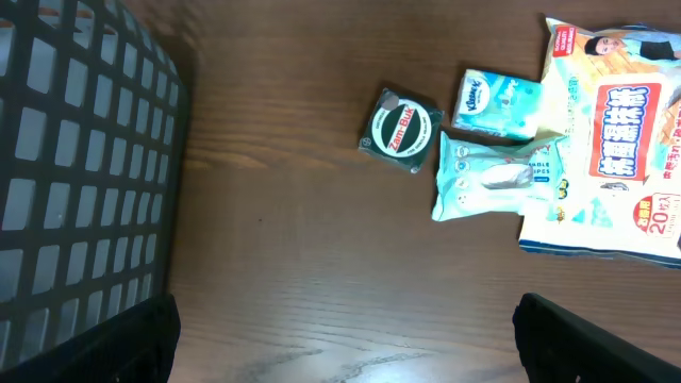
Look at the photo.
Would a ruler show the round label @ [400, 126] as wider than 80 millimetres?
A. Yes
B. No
B
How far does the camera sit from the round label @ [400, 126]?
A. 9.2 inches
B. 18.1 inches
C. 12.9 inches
C
